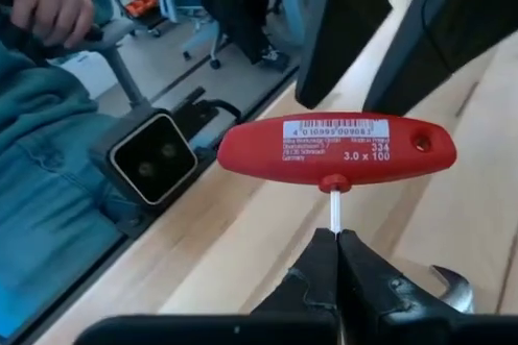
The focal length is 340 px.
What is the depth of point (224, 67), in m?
2.241
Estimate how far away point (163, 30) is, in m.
3.031
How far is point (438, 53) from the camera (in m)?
0.115
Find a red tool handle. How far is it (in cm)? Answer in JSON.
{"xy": [333, 150], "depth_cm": 10.7}
